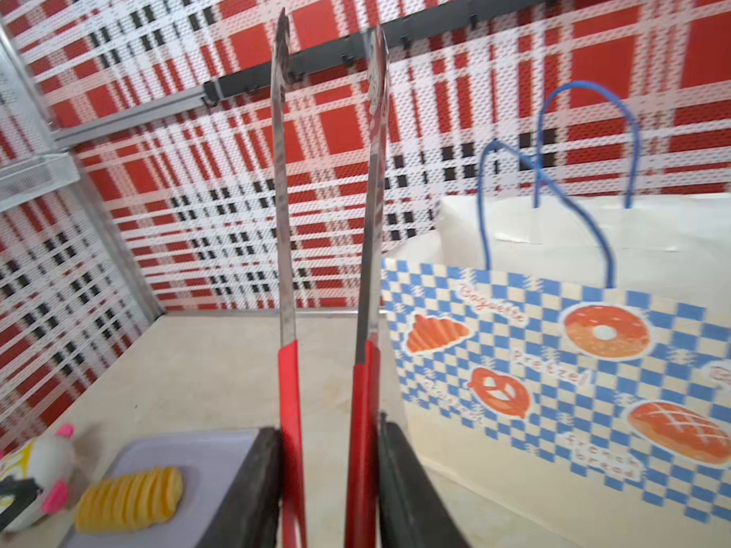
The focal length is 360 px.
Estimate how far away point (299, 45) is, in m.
0.549
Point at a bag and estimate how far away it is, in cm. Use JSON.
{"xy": [631, 411], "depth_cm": 25.3}
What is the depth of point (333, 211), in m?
0.695
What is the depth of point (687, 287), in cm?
31.5
